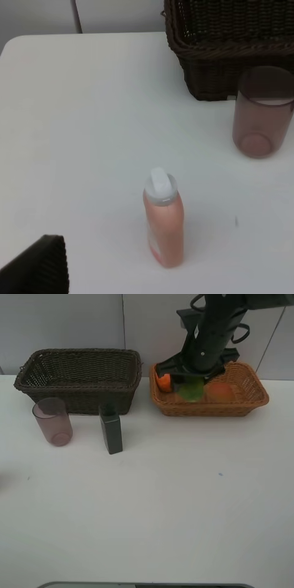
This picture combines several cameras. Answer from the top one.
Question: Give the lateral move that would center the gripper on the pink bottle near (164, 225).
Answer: 1.0 cm left

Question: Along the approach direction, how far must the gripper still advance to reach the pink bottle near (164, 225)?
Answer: ~16.9 cm

